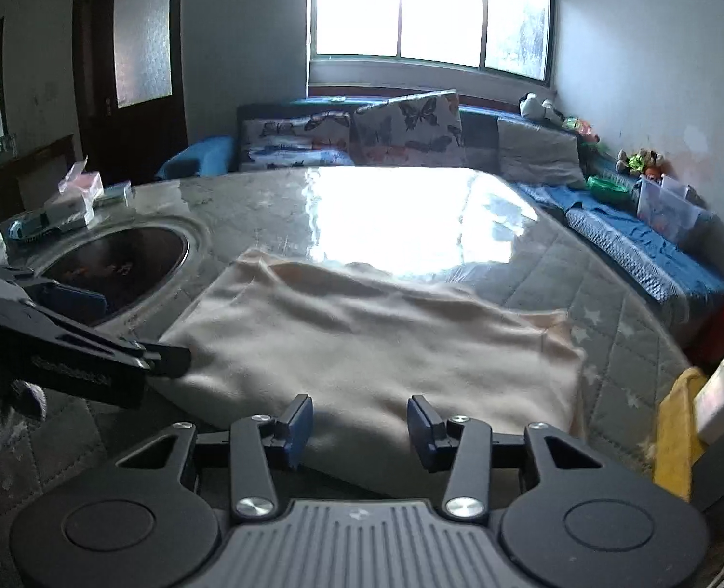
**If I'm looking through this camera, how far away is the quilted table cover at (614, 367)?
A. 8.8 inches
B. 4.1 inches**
A

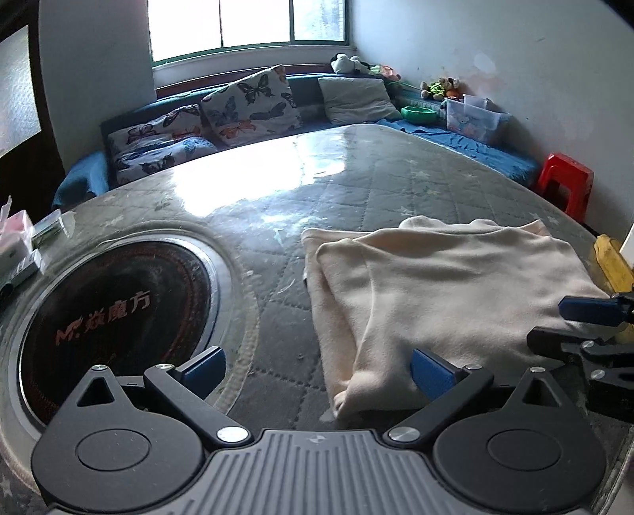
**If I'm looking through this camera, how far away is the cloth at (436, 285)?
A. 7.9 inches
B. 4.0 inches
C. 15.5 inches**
A

